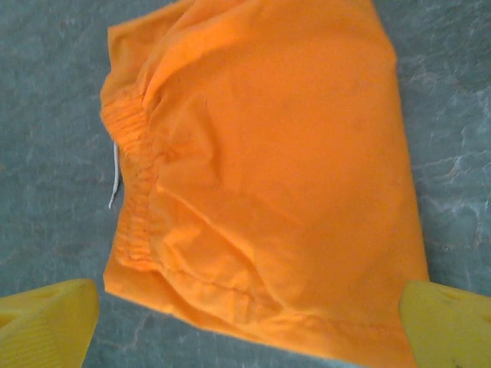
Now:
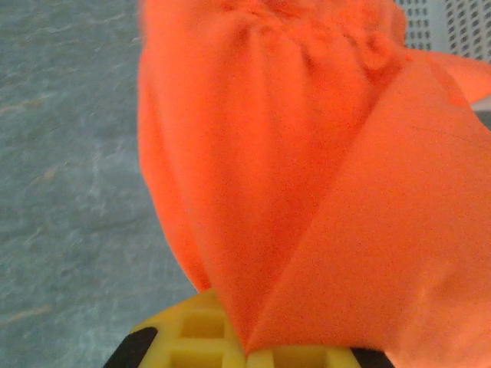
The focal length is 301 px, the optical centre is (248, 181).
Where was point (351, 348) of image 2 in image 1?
on the gripper
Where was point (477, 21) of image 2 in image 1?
out of view
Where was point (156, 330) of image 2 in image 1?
on the gripper
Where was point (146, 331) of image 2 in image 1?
on the gripper
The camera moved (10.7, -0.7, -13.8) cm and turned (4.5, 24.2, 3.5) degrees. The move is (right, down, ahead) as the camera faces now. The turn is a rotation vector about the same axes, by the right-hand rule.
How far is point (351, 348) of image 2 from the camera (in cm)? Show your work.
Same point in image 1: it moves with the camera, so can't triangulate
Depth: about 5.7 cm
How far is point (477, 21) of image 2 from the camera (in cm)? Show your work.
Same point in image 1: out of view, so can't triangulate
Depth: about 33.4 cm
